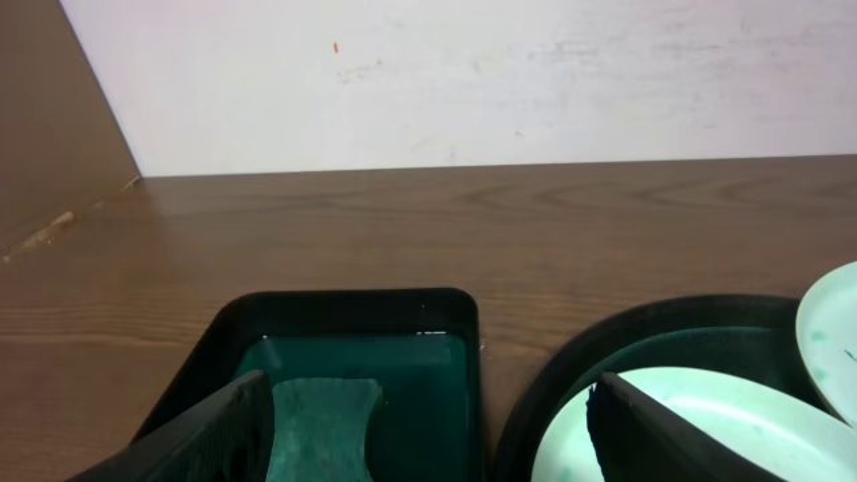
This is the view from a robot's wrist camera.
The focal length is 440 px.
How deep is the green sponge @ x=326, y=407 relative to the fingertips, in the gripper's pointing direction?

Approximately 4.4 inches.

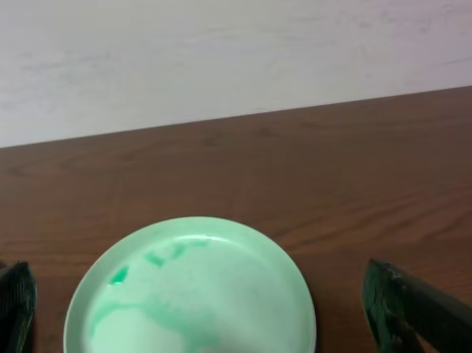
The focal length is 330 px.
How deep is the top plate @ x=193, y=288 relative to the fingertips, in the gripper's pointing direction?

Approximately 5.7 inches.

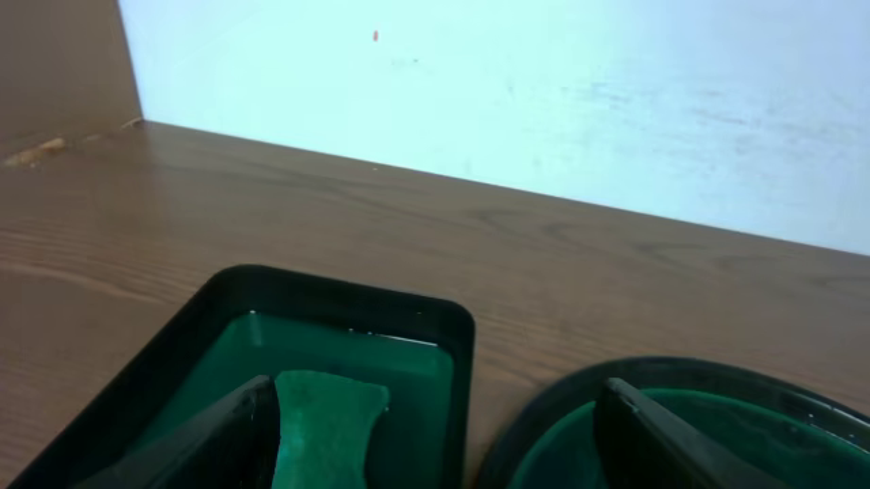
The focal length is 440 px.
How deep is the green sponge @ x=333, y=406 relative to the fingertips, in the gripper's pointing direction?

Approximately 4.2 inches.

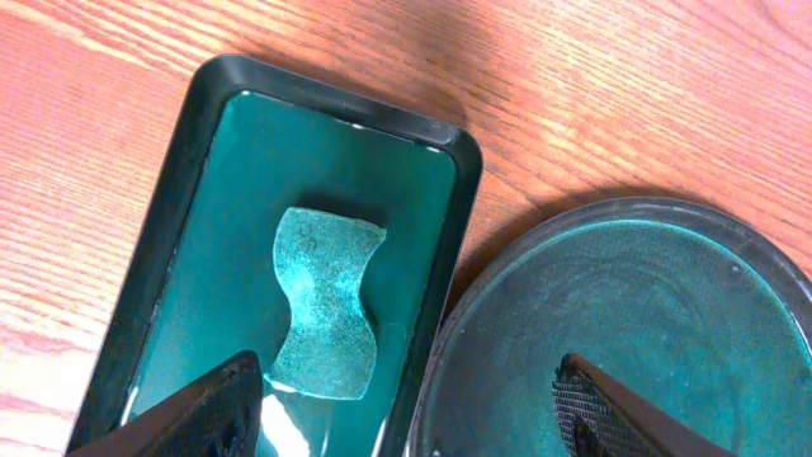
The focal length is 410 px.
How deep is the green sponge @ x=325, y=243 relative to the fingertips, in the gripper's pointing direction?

Approximately 6.1 inches.

